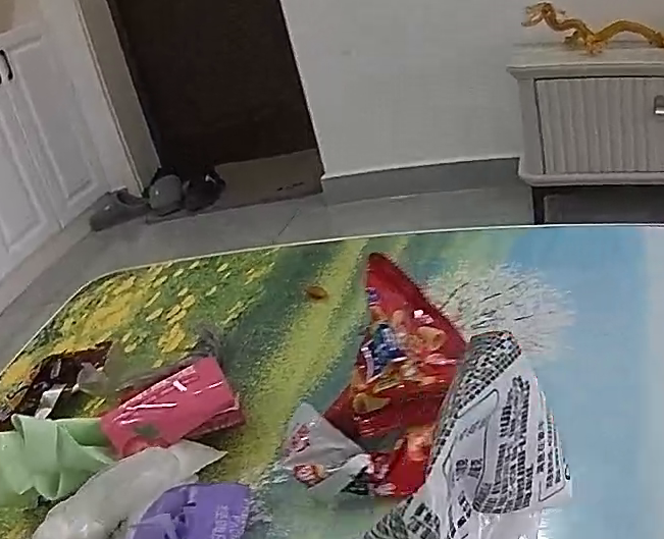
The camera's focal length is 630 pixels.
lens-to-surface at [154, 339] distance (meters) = 0.44
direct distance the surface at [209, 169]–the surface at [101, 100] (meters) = 0.59
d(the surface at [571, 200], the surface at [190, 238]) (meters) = 1.18
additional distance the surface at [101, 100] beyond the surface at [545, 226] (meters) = 1.99
